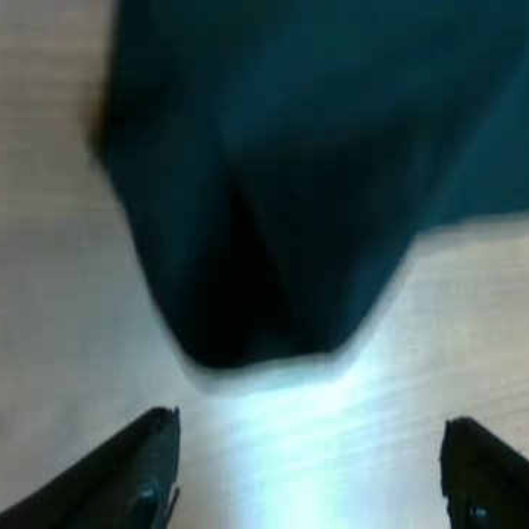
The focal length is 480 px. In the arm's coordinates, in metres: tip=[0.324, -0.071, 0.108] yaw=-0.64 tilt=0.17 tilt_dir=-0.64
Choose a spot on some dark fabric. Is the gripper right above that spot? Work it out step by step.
Dark fabric: at (328, 125)
Spot straight below the gripper: (267, 231)
Error right in the image ≈ 0.025 m
Error up in the image ≈ 0.041 m
Image right, in the arm's axes = (cos(yaw), sin(yaw)) = (cos(-0.64), sin(-0.64)) = (0.802, -0.597)
Image up, in the arm's axes = (-sin(yaw), cos(yaw)) = (0.597, 0.802)
Move = error right × image right + error up × image up = 0.025 × (0.802, -0.597) + 0.041 × (0.597, 0.802) = (0.045, 0.018) m
Goal = tip + move = (0.324, -0.071) + (0.045, 0.018) = (0.369, -0.053) m
Length of the move = √(0.045² + 0.018²) = 0.048 m
Lined up (within 0.02 m)? 0.048 ≥ 0.02, so no
